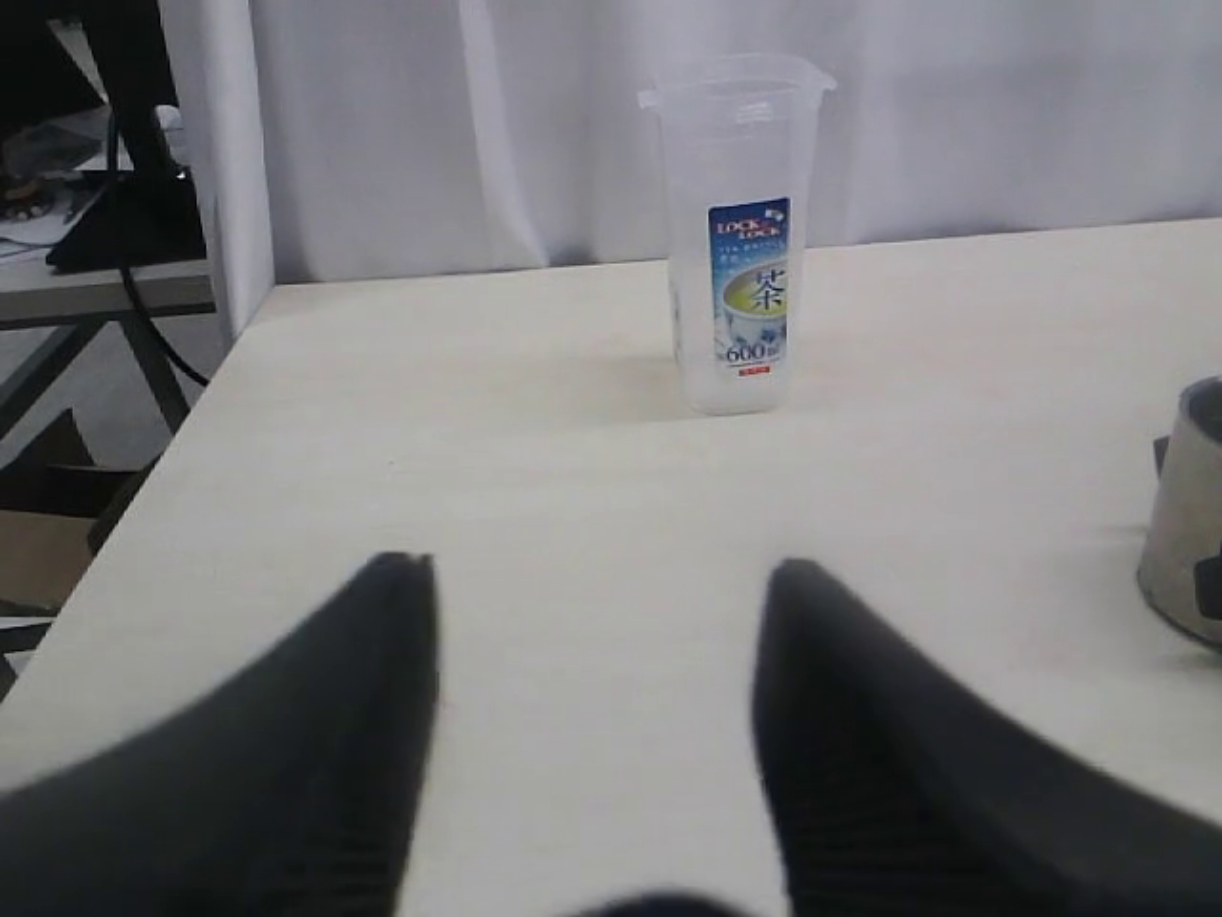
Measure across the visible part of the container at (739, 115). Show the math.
Real span ≈ 17.7 cm
Edge pixels: (732, 55), (779, 401)
Span in pixels = √((779 - 732)² + (401 - 55)²) = 349 px
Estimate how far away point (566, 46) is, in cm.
59.3
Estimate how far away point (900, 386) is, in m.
0.51
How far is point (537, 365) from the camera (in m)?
0.56
